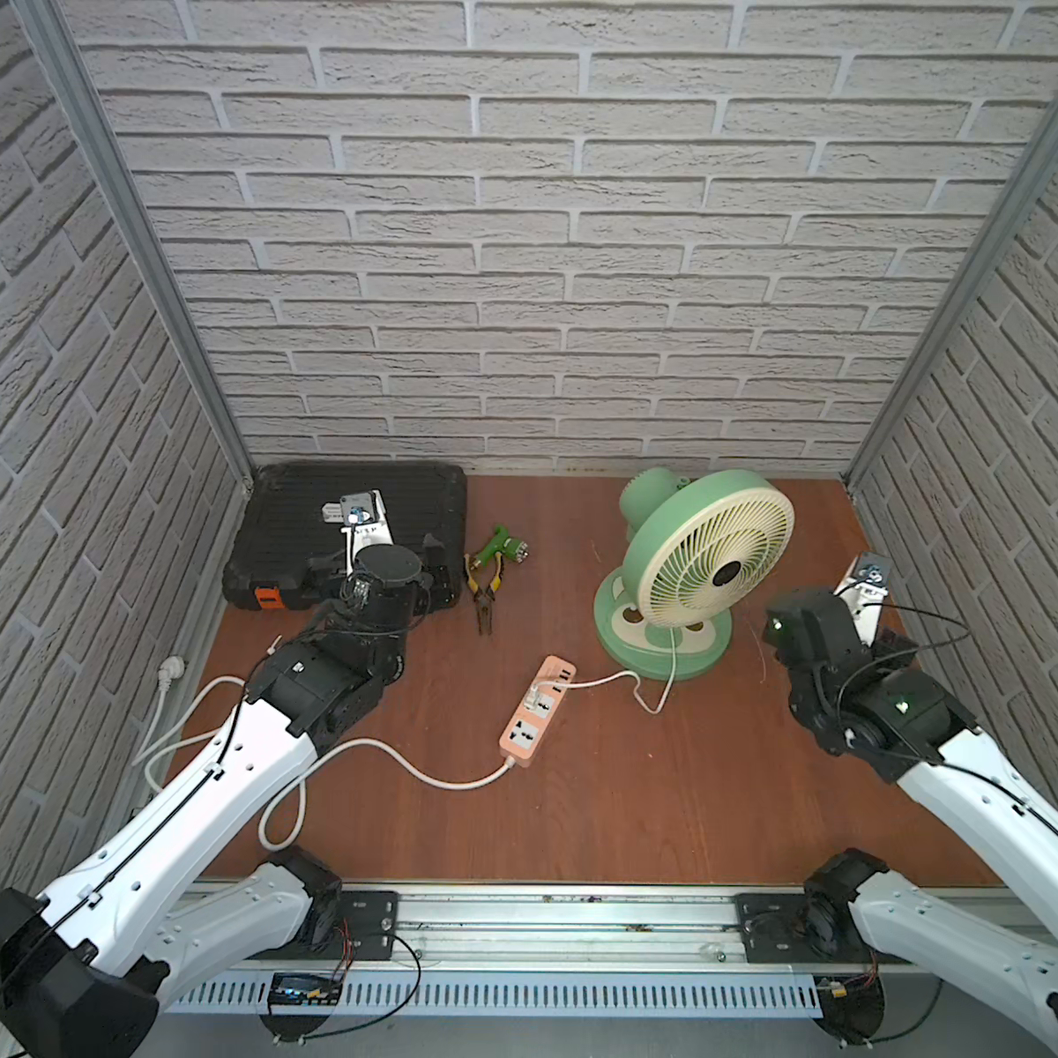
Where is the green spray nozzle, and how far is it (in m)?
(501, 540), 1.092 m
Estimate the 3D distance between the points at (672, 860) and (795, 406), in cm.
78.7
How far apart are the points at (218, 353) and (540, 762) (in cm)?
83.3
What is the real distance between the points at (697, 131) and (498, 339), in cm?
39.9
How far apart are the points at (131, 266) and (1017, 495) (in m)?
1.264
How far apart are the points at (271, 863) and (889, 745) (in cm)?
59.1
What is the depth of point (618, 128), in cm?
80.4
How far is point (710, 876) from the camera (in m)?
0.796
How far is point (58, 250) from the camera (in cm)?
75.2
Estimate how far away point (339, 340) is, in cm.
104.4
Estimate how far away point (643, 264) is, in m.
0.945
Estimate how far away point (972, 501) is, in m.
0.949
